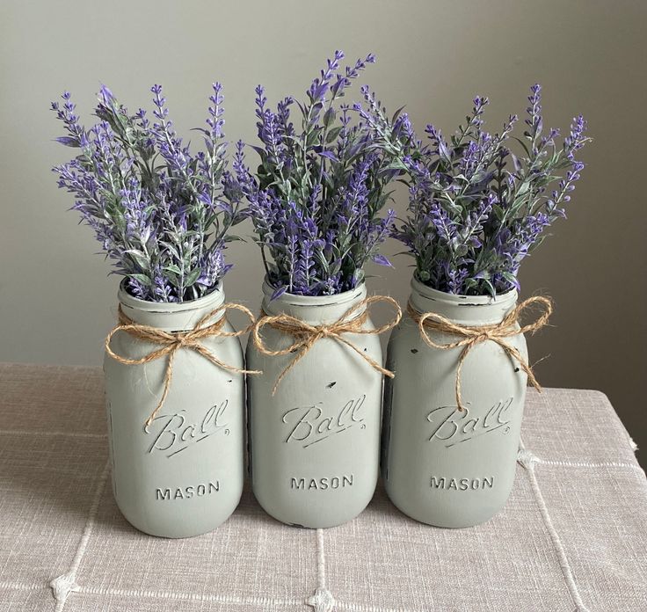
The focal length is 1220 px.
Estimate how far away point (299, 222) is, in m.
0.79
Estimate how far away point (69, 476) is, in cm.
93.0
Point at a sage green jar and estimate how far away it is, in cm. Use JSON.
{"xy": [432, 421], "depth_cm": 84.9}
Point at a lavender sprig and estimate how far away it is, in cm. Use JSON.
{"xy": [316, 188], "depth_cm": 79.4}
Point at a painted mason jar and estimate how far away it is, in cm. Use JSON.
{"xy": [185, 425], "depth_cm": 82.2}
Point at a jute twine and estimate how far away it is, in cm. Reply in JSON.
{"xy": [178, 342], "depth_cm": 80.1}
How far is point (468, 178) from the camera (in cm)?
79.6
